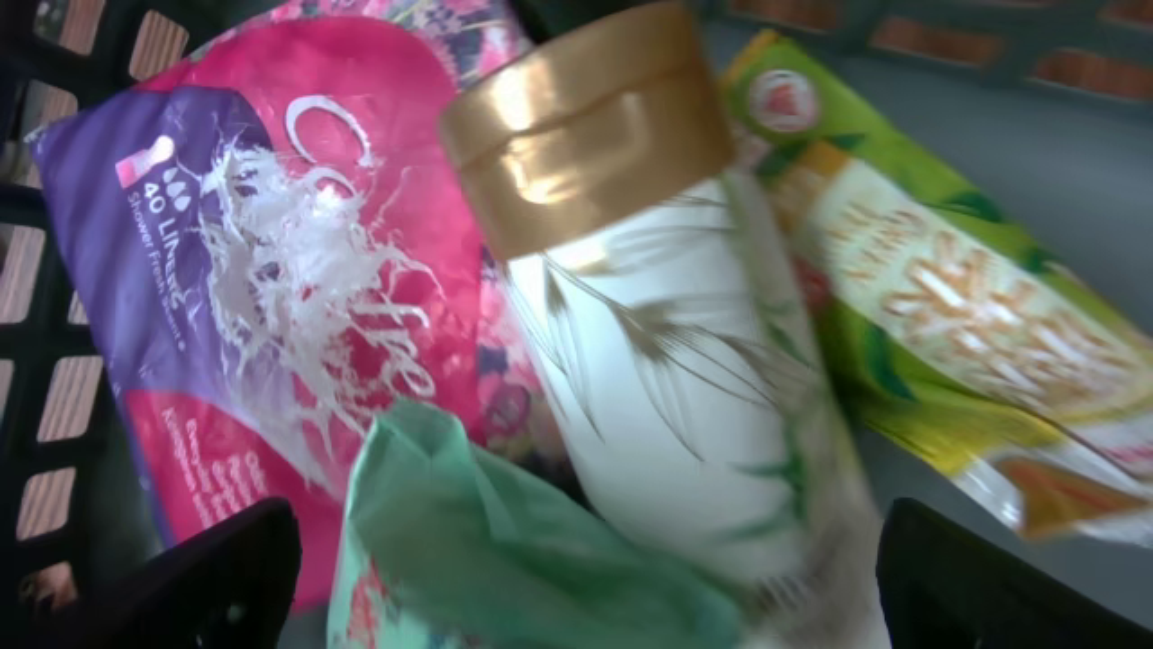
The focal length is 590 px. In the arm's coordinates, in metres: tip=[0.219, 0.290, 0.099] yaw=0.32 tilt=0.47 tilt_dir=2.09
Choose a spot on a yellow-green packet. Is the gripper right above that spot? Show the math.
Yellow-green packet: at (991, 366)
Where the gripper would land: (576, 519)
Gap right in the image ~ 0.082 m
Gap up in the image ~ 0.026 m
Image right, in the arm's axes = (cos(yaw), sin(yaw)) = (cos(0.32), sin(0.32)) = (0.949, 0.315)
Image up, in the arm's axes = (-sin(yaw), cos(yaw)) = (-0.315, 0.949)
Move = gap right * image right + gap up * image up = 0.082 * (0.949, 0.315) + 0.026 * (-0.315, 0.949) = (0.070, 0.051) m
New position = tip + move = (0.219, 0.290) + (0.070, 0.051) = (0.289, 0.341) m
Length of the move = sqrt(0.070**2 + 0.051**2) = 0.087 m
Lined up (within 0.02 m)? 0.087 >= 0.02, so no
